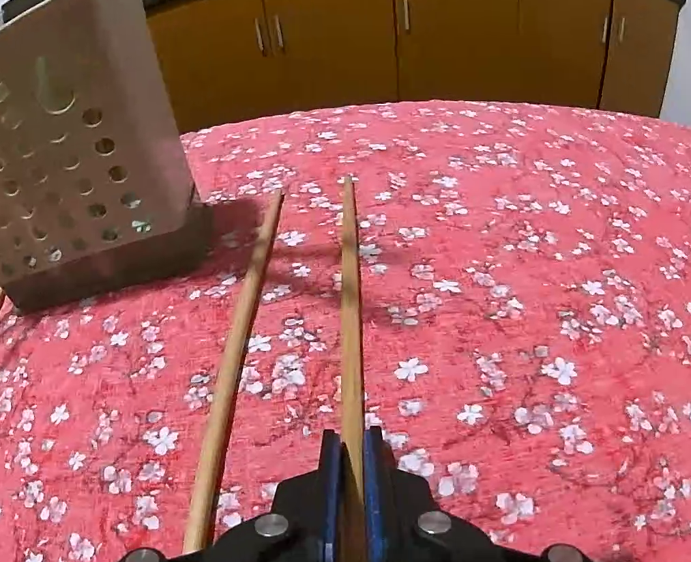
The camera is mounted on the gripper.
The distance between the lens and the spot at pixel <565, 59> is 119.6 cm.
The distance between the lens and the spot at pixel <567, 377> is 13.3 cm.
The distance between the lens and the spot at pixel <68, 380> is 15.4 cm.
The distance between the lens and the spot at pixel <623, 90> is 126.8 cm.
The distance between the lens and the spot at pixel <666, 311> is 14.9 cm.
